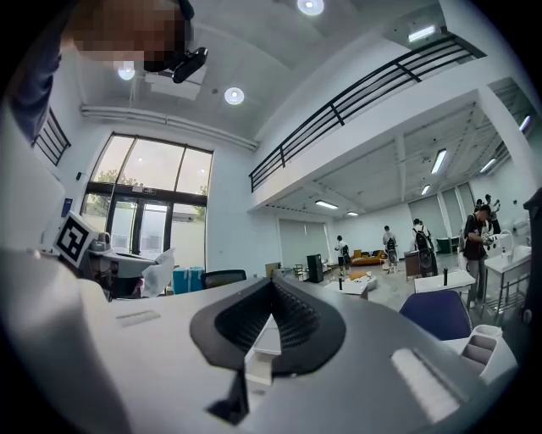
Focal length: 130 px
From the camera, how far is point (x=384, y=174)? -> 2.43 meters
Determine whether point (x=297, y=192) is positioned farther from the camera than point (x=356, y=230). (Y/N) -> N
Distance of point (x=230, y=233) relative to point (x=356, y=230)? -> 5.84 meters
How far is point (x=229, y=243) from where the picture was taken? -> 3.20 meters
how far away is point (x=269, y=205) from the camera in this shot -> 4.25 meters
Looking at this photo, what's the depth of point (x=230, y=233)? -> 3.29 meters
